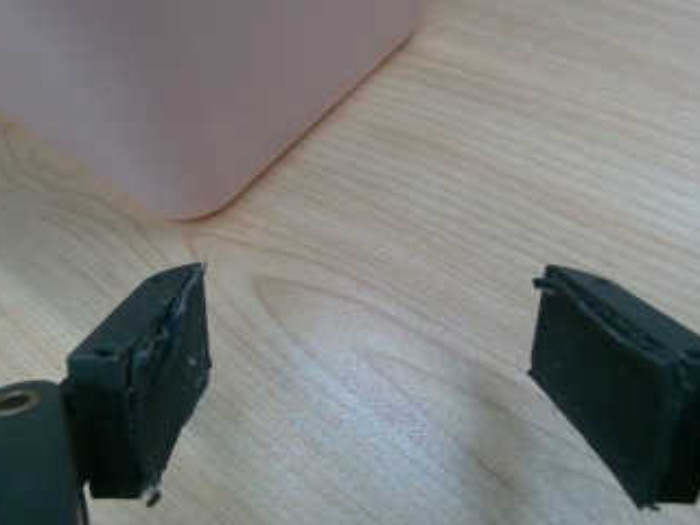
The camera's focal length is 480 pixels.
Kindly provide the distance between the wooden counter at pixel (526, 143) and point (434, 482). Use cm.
~11.7 cm

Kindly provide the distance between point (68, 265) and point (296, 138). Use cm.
~8.5 cm

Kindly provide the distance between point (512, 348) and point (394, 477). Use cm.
~4.6 cm

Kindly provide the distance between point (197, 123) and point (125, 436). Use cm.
~8.7 cm

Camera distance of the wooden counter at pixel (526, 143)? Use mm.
~168 mm

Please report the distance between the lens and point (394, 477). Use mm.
~112 mm

